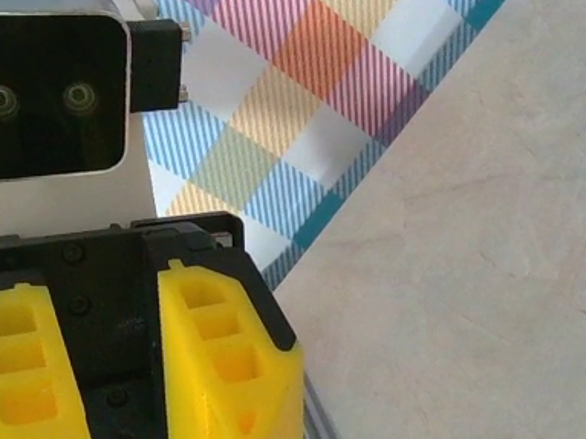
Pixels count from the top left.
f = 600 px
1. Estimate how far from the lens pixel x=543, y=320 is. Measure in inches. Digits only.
18.5
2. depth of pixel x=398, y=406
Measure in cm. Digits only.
53.4
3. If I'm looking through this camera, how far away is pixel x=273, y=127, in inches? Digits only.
30.0
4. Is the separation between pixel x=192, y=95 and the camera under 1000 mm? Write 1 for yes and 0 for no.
1
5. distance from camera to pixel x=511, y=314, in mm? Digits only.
495
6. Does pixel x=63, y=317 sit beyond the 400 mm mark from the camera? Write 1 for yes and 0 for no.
0
